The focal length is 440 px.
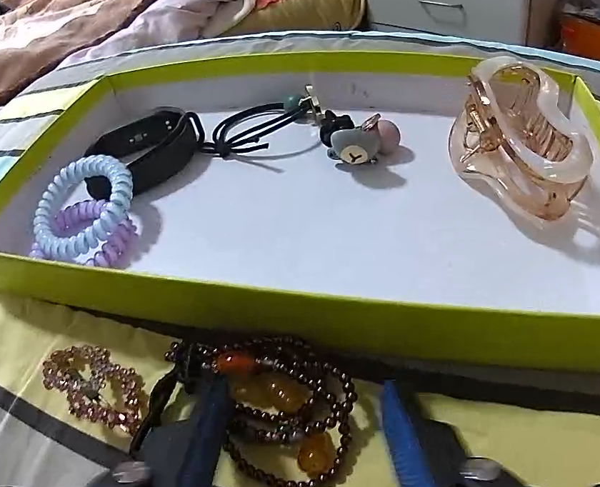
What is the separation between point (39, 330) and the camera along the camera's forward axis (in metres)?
0.157

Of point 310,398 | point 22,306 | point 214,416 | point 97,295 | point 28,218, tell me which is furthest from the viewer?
point 28,218

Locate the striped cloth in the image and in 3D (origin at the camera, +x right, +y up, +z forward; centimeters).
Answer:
[553, 440], at (7.4, -5.6, 10.3)

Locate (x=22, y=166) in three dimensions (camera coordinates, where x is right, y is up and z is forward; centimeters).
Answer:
(-14.5, 4.3, 19.6)

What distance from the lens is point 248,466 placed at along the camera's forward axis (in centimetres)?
11.3

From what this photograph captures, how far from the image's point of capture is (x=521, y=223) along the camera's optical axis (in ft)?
0.525

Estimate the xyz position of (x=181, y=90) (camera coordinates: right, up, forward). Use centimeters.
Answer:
(-7.1, 9.3, 24.8)

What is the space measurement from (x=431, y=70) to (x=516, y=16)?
0.738 meters

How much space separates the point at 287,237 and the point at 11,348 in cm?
12.7

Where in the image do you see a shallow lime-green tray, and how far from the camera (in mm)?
(325, 309), 114 mm

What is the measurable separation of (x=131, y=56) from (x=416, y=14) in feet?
2.442

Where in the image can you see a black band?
[155, 145]

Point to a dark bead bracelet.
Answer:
[296, 427]

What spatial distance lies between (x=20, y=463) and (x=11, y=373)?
0.041 meters

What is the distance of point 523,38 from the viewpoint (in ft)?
2.470

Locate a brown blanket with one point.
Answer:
[54, 11]

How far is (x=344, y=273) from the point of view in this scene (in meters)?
0.155

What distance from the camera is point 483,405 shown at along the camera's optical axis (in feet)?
0.378

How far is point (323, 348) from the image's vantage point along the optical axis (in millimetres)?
133

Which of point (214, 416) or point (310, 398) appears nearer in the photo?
point (214, 416)

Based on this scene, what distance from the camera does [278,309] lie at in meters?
0.120

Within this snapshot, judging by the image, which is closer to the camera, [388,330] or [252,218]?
[388,330]
